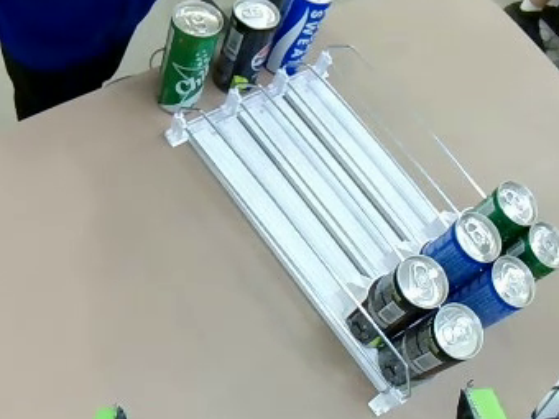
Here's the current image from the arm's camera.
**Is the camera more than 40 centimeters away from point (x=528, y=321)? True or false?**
True

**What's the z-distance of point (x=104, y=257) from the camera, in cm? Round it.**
~57 centimeters

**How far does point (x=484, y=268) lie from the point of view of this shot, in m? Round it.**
~0.54 meters

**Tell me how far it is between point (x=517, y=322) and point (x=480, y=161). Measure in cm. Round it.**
~23 centimeters

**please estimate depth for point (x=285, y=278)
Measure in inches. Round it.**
~24 inches

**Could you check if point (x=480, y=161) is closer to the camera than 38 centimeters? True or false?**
False

